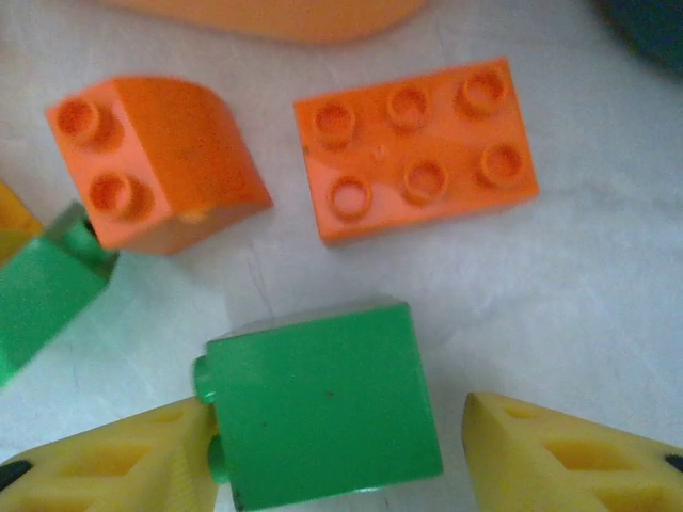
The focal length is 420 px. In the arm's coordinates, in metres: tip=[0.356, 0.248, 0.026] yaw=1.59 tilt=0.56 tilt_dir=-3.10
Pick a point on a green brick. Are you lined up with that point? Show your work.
Green brick: at (326, 400)
Spot straight below the gripper: (343, 415)
Offset right in the image ≈ -0.003 m
Offset up in the image ≈ 0.007 m
Image right, in the arm's axes = (cos(yaw), sin(yaw)) = (cos(1.59), sin(1.59)) = (-0.019, 1.000)
Image up, in the arm's axes = (-sin(yaw), cos(yaw)) = (-1.000, -0.019)
Move = offset right * image right + offset up * image up = -0.003 * (-0.019, 1.000) + 0.007 * (-1.000, -0.019) = (-0.007, -0.003) m
Goal = tip + move = (0.356, 0.248) + (-0.007, -0.003) = (0.349, 0.245) m
Length of the move = sqrt((-0.007)^2 + (-0.003)^2) = 0.008 m
Lined up (within 0.02 m)? 0.008 < 0.02, so yes
